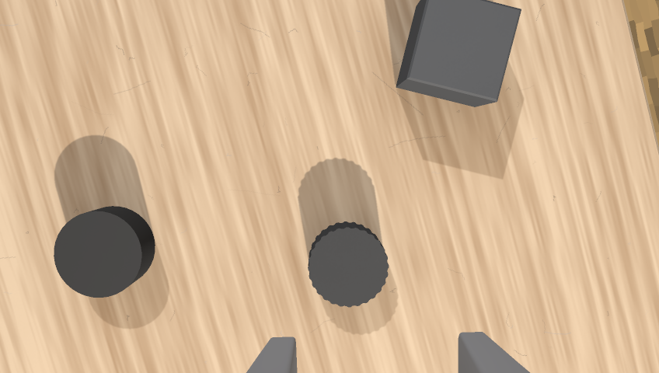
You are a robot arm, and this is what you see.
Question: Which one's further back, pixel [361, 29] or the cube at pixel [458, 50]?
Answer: Pixel [361, 29]

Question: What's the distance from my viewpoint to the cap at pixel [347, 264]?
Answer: 26 centimetres

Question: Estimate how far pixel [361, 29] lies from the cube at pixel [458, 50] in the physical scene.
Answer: 5 centimetres

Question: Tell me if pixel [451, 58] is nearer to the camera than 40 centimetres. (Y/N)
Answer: Y

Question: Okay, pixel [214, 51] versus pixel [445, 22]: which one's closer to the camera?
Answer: Pixel [445, 22]

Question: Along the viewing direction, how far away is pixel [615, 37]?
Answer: 28 centimetres

